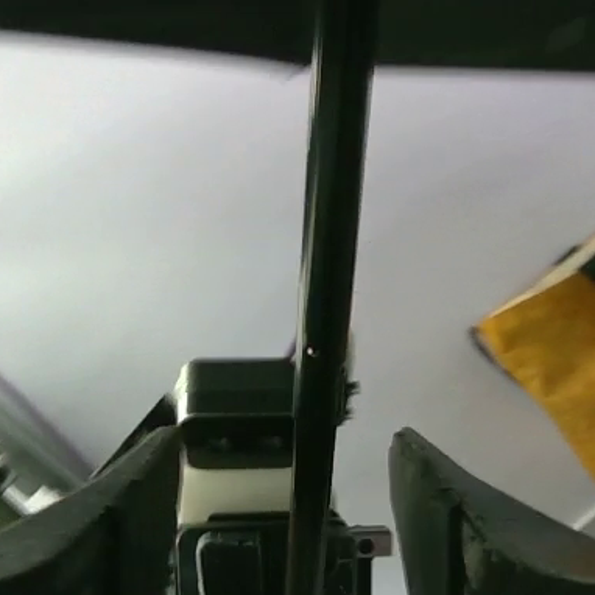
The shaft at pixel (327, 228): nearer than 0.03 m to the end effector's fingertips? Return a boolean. false
